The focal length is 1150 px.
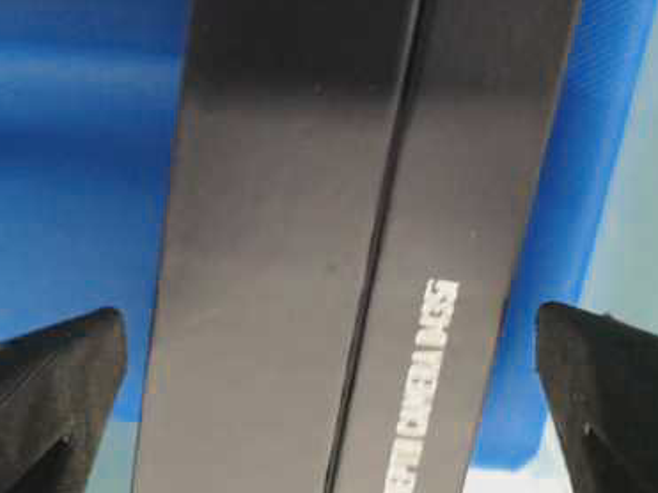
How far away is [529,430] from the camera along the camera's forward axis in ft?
0.914

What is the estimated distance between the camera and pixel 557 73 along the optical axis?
16.2cm

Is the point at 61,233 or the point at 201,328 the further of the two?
the point at 61,233

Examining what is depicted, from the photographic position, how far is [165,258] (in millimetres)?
173

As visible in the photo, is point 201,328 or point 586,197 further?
point 586,197

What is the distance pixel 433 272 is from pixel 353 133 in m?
0.024

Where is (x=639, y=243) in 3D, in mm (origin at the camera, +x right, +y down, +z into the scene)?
(70, -1, 259)

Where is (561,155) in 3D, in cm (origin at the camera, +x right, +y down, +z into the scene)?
(5.1, -2.0, 25.3)

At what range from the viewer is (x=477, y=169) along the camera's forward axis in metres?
0.167

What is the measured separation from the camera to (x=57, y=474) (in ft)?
0.442

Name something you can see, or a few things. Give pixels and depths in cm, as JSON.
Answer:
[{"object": "box", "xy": [359, 208], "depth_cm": 16.9}]

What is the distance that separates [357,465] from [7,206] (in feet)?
0.376

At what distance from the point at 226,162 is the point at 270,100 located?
11 mm

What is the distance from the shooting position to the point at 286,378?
17.7 centimetres

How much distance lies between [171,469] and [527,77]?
0.268 feet

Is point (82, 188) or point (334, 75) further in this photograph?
point (82, 188)

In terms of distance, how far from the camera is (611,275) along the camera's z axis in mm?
265

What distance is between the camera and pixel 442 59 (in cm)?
16.2
